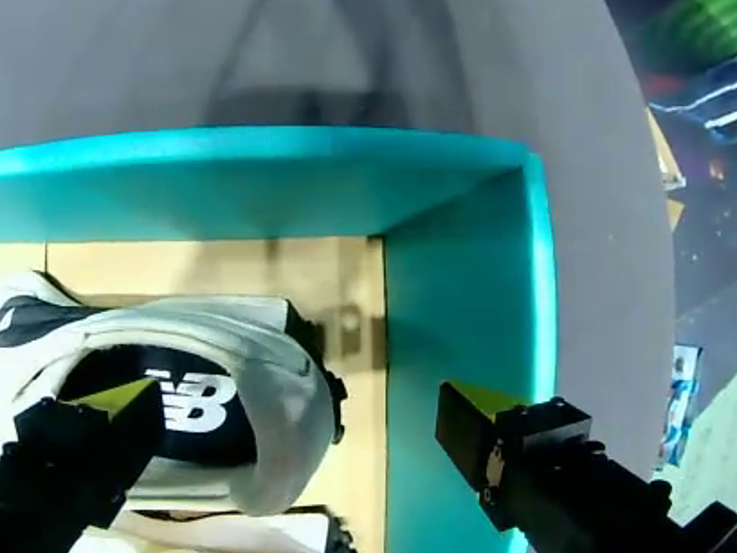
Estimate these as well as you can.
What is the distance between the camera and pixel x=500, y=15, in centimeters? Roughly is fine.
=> 28
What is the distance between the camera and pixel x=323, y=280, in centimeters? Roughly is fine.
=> 22
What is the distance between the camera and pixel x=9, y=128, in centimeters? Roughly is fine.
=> 17
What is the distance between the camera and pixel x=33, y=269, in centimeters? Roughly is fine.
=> 17
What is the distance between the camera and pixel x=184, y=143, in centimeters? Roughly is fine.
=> 8
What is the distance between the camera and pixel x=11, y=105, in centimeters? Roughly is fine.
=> 16
